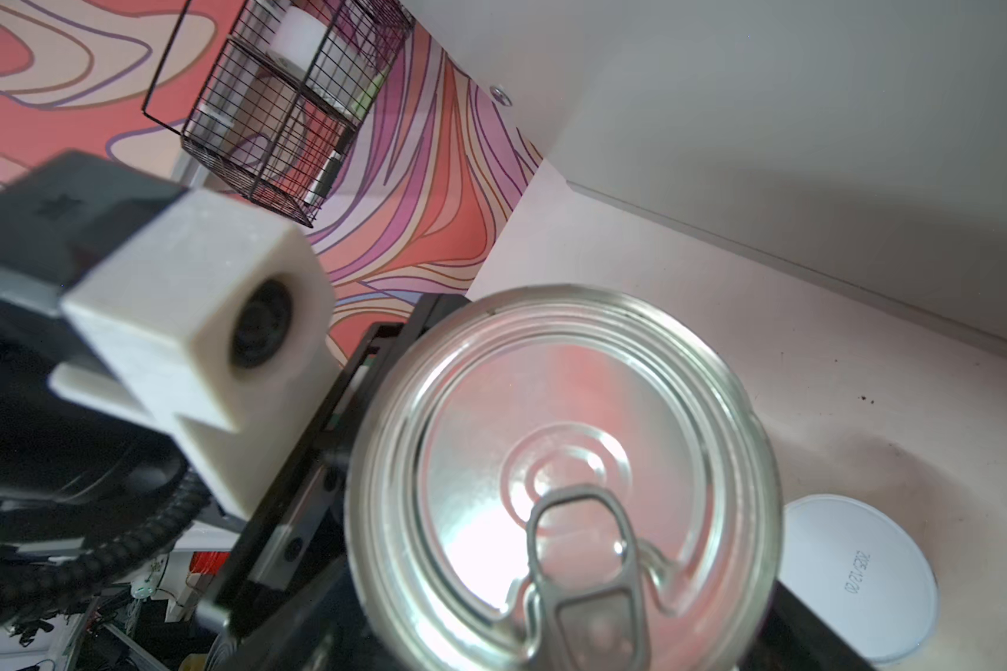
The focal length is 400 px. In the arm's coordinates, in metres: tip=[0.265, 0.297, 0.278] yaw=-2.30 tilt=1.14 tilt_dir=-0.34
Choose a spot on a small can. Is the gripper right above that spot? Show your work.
Small can: at (563, 495)
Spot straight below the gripper: (785, 585)
Gap right in the picture ≈ 0.021 m, after correcting for the viewing angle (in raw pixels, the point is left of the landing spot)
Gap up in the picture ≈ 0.012 m
Picture right, in the arm's axes = (cos(yaw), sin(yaw)) = (cos(-2.30), sin(-2.30)) = (-0.666, -0.746)
Picture up, in the arm's axes = (-sin(yaw), cos(yaw)) = (0.746, -0.666)
Move = gap right · picture right + gap up · picture up = 0.021 · (-0.666, -0.746) + 0.012 · (0.746, -0.666) = (-0.005, -0.024) m
Target = tip + move = (0.265, 0.297) + (-0.005, -0.024) = (0.260, 0.273) m
Length of the move = √((-0.005)² + (-0.024)²) = 0.025 m
Lined up (within 0.02 m)? 0.025 ≥ 0.02, so no
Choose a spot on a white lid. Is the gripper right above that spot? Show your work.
White lid: at (857, 571)
Spot straight below the gripper: (785, 585)
Gap right in the picture ≈ 0.048 m
Gap up in the picture ≈ 0.004 m
Picture right, in the arm's axes = (cos(yaw), sin(yaw)) = (cos(-2.30), sin(-2.30)) = (-0.666, -0.746)
Picture up, in the arm's axes = (-sin(yaw), cos(yaw)) = (0.746, -0.666)
Move = gap right · picture right + gap up · picture up = 0.048 · (-0.666, -0.746) + 0.004 · (0.746, -0.666) = (-0.029, -0.038) m
Target = tip + move = (0.265, 0.297) + (-0.029, -0.038) = (0.236, 0.259) m
Length of the move = √((-0.029)² + (-0.038)²) = 0.048 m
Lined up (within 0.02 m)? 0.048 ≥ 0.02, so no
